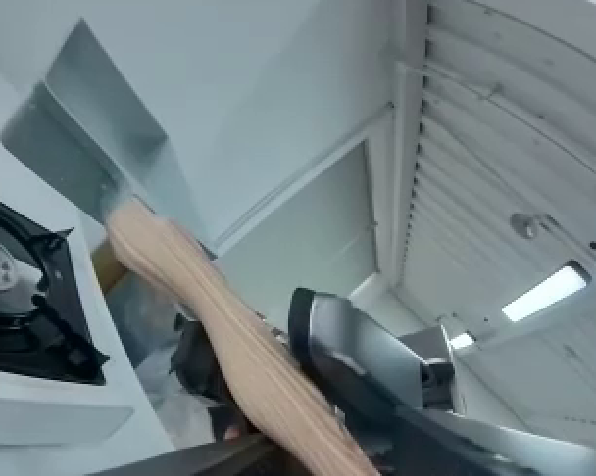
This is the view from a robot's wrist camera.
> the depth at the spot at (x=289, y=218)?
8.5 ft
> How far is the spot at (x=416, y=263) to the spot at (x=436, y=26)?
11.4 ft
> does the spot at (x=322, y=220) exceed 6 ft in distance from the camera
yes
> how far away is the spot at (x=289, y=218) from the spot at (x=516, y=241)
6.6 ft
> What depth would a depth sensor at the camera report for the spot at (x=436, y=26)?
5.0 ft
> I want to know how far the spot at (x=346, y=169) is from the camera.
8.7 ft
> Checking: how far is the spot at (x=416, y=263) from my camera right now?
14.3 ft
